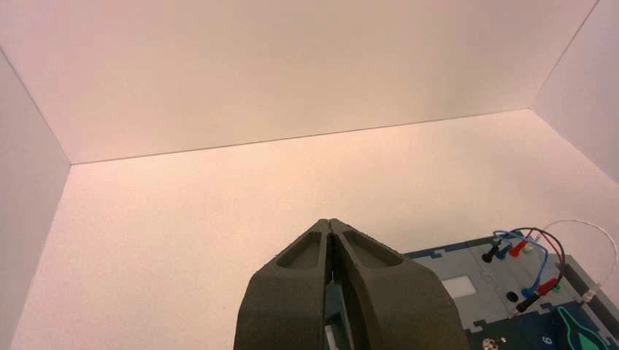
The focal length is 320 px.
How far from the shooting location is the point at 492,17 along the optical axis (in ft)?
2.055

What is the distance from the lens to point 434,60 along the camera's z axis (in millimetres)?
662

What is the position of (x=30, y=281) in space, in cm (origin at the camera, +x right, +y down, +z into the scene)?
(-39.9, 15.0, 44.8)

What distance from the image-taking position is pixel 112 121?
571 millimetres

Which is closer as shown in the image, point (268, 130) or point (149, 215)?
point (149, 215)

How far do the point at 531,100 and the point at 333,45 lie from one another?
0.613m

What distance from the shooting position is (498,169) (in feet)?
2.265

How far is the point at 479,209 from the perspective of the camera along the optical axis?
610mm

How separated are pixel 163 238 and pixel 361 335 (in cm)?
49.1

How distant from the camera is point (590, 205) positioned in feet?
2.086

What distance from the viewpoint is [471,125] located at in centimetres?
79.1

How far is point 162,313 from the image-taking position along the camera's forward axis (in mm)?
437

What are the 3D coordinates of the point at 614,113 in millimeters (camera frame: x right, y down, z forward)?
(653, -138, 670)

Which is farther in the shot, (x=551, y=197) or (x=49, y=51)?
(x=551, y=197)

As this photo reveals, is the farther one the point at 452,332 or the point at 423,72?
the point at 423,72

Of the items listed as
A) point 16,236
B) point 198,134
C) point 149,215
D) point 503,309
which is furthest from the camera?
point 198,134

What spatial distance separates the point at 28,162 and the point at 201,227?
0.278 meters

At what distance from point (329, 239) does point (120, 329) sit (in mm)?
434

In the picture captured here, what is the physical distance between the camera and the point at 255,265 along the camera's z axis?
0.497m

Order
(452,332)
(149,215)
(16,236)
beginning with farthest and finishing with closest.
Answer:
(149,215)
(16,236)
(452,332)

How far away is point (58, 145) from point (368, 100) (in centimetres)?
61.1

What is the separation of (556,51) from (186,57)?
0.822m

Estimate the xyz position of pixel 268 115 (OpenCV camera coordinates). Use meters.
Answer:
(-0.084, -0.128, 0.652)
